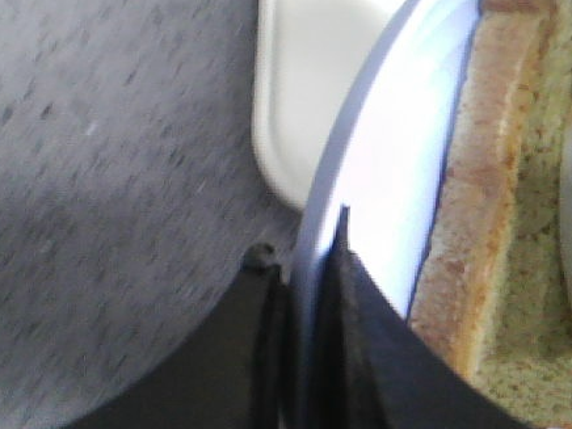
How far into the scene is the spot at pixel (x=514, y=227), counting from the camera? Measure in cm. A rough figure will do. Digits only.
16
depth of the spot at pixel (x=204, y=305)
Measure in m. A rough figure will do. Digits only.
0.25
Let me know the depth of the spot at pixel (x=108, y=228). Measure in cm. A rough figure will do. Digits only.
23
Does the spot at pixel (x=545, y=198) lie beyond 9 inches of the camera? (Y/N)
N
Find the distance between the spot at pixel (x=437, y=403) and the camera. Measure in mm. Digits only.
71
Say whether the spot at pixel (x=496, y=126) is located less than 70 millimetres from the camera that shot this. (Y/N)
N
